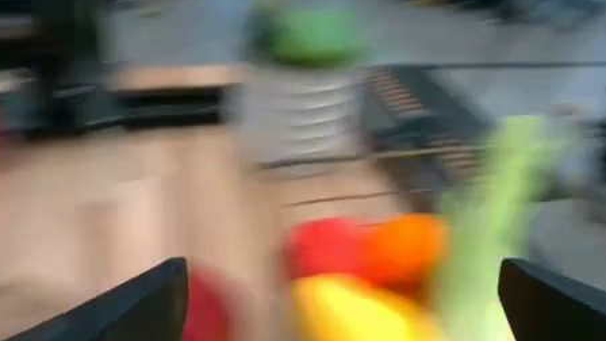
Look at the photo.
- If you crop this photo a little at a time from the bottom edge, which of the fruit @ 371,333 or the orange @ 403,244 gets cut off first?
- The fruit.
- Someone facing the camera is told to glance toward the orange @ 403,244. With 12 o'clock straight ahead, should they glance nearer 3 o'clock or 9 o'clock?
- 9 o'clock.
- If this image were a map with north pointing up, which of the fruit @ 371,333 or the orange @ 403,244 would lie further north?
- The orange.
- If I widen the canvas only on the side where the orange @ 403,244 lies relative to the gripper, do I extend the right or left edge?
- Right.
